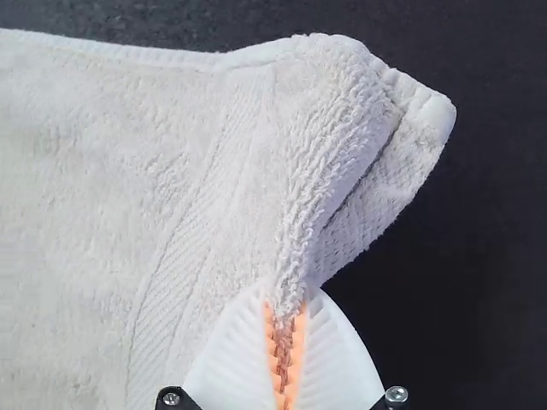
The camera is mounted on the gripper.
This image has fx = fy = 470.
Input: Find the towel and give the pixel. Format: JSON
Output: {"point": [170, 153]}
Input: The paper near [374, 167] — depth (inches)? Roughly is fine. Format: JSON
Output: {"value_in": null}
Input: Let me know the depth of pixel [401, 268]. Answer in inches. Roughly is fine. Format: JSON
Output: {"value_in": 6}
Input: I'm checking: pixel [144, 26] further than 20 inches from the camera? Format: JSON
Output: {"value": false}
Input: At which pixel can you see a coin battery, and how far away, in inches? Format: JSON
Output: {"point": null, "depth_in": null}
